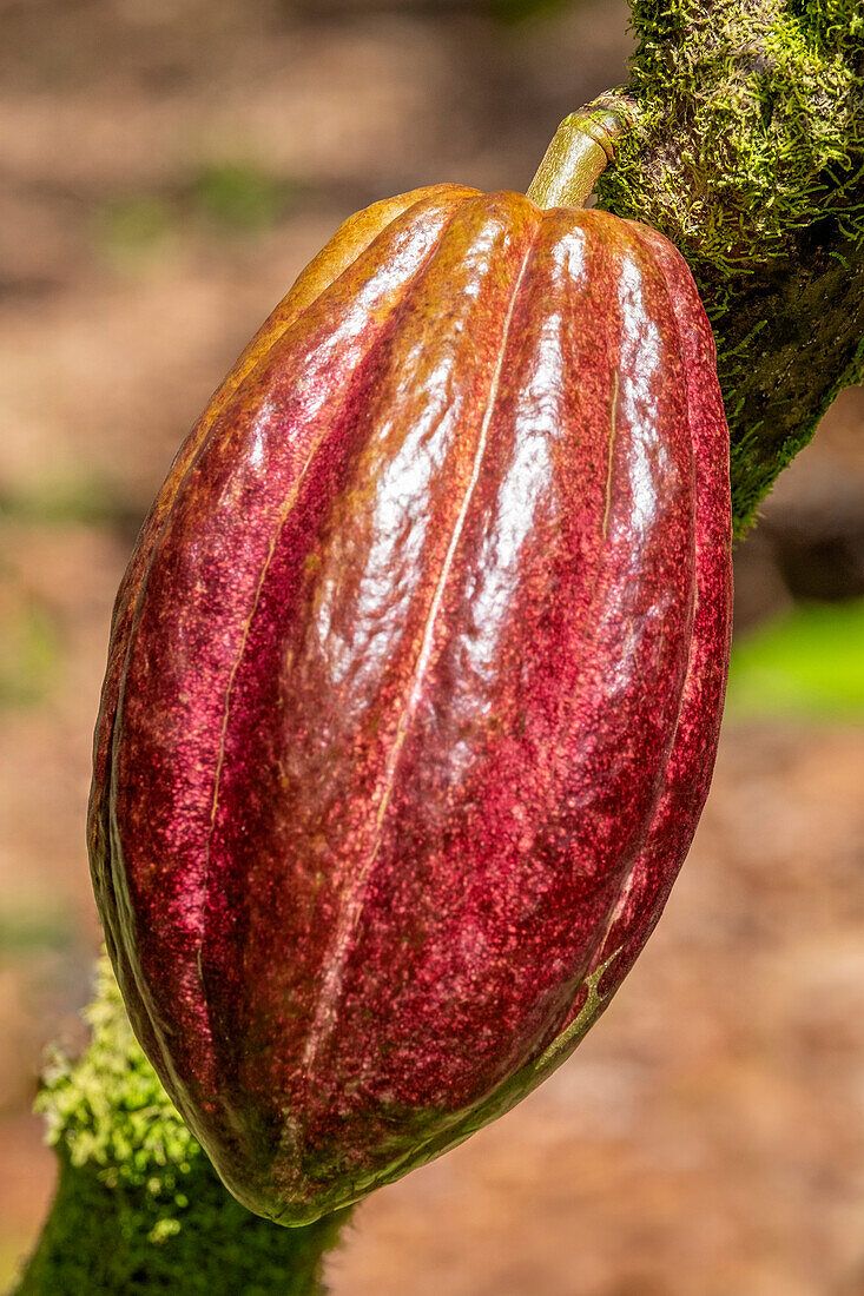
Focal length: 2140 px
[request] Any idea how far the pod stem located at x=579, y=153 is from the red cacao pod located at x=416, y=691?
[reply] ~112 mm
[request] Estimate the true distance between the spot at x=334, y=663 and the spot at x=316, y=688.
[reply] Around 5 mm, point to point.
[request] Less than 190 mm from the camera: is that where the red cacao pod located at x=416, y=691 is? Answer yes or no.
[reply] No
[request] Give me the range from the camera to the pod stem located at x=579, y=153.
[reply] Looks like 392 mm.
[request] Now find how far the spot at x=470, y=820 is from the spot at x=479, y=906.
[reply] They're about 14 mm apart.
